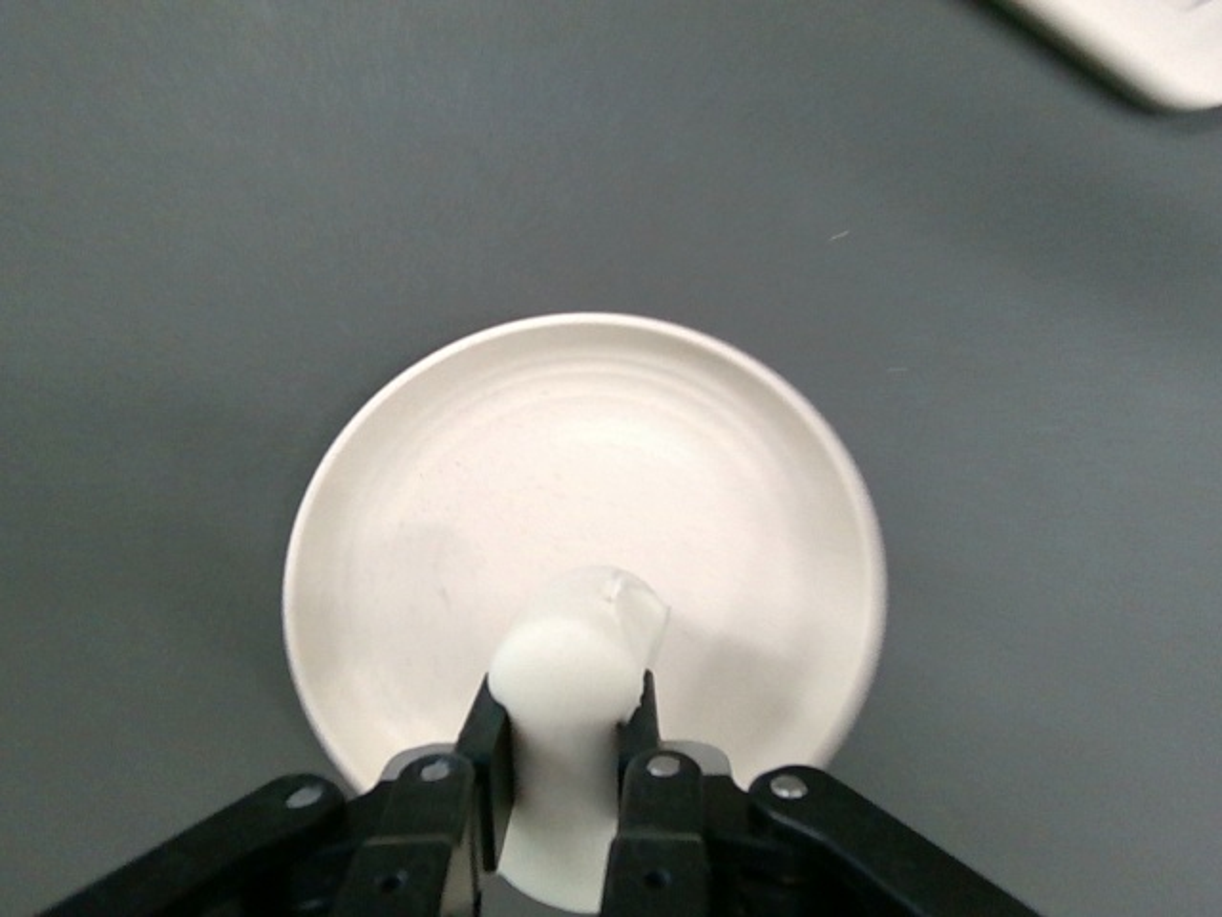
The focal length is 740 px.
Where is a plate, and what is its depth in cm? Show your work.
Pixel: (554, 444)
Edge pixels: (290, 555), (879, 543)
Apparent span = √((879 − 290)² + (555 − 543)²) = 589 px
Real span ≈ 19.7 cm
Depth = focal length × real span ÷ apparent span = 740 × 19.7 ÷ 589 = 24.8 cm
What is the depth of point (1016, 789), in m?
0.294
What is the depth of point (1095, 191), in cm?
25.2
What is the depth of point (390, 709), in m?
0.253
